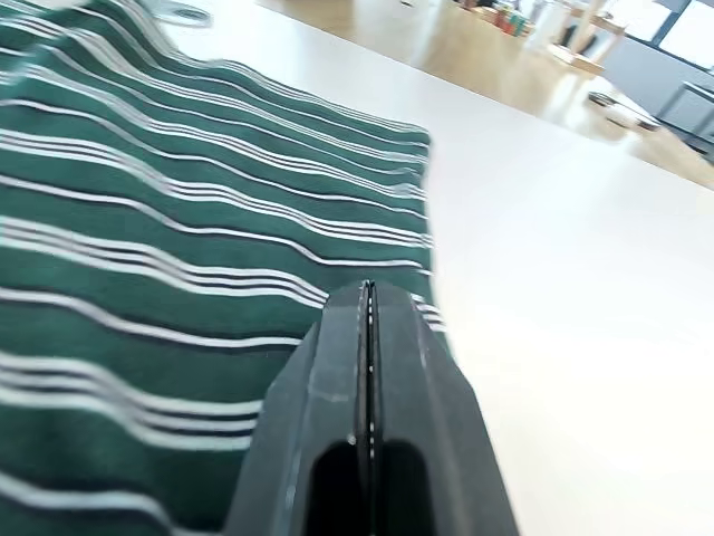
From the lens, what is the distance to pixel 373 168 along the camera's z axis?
18.8 centimetres

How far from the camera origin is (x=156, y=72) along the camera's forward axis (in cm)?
18.5

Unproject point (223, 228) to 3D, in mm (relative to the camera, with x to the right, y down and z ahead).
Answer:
(-47, -19, 118)

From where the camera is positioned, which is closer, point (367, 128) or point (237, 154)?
point (237, 154)

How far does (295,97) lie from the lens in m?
0.217

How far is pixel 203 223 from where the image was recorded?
116mm

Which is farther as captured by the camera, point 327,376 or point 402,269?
point 402,269

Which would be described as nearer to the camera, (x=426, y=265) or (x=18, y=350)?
(x=18, y=350)

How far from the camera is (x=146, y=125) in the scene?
0.145 metres

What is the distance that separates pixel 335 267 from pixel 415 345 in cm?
6.4

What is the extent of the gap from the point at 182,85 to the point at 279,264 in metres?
0.141

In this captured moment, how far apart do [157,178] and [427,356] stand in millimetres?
117

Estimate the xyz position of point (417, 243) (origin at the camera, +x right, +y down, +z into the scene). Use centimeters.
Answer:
(2.5, -1.7, 14.9)

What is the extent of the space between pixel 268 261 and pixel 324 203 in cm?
4.9

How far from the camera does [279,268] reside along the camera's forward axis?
4.43 inches

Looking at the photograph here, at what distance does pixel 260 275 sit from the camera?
10.8 cm

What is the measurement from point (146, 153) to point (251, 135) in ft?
0.179

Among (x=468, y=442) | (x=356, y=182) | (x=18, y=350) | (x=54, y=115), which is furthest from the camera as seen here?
(x=356, y=182)

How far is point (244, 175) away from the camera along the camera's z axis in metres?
0.146

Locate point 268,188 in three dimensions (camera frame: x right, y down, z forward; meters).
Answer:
(-0.039, -0.040, 0.145)

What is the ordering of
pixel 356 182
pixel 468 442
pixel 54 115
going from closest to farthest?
pixel 468 442 < pixel 54 115 < pixel 356 182

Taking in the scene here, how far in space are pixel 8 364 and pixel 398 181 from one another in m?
0.167

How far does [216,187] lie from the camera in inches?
5.27
